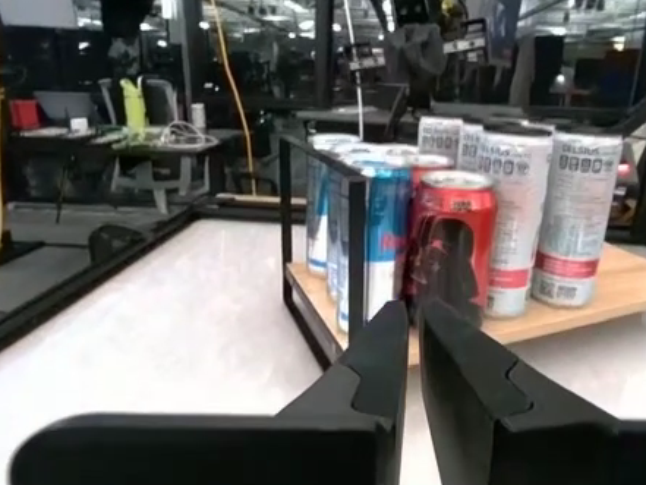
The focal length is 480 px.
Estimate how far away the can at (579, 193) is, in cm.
41.7
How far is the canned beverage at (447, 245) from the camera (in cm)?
34.4
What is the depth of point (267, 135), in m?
3.498
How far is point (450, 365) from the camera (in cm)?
7.6
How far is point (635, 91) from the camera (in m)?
3.232
